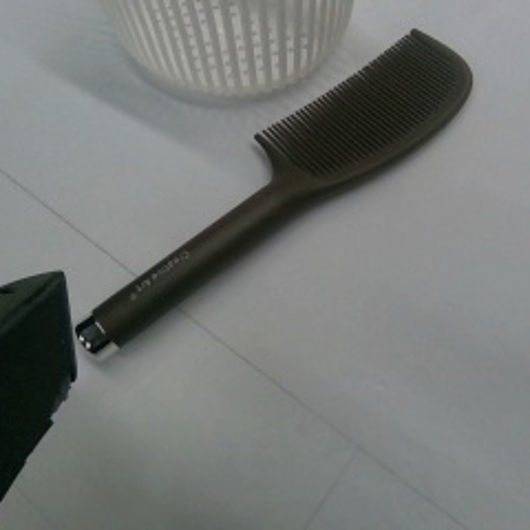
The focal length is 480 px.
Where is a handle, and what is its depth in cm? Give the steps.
Location: (153, 292)
Opposite edges: (85, 344), (302, 183)
Apparent size = sqrt((302 - 85)**2 + (344 - 183)**2) = 270 px
Real size ~ 10.9 cm
Depth = focal length * real size / apparent size = 480 * 10.9 / 270 = 19.4 cm
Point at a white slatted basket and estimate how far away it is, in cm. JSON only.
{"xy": [221, 47], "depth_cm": 20.3}
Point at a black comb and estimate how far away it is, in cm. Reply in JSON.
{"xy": [385, 111], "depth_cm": 22.1}
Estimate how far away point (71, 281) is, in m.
0.213
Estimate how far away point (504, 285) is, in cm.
19.4
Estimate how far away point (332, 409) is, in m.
0.184
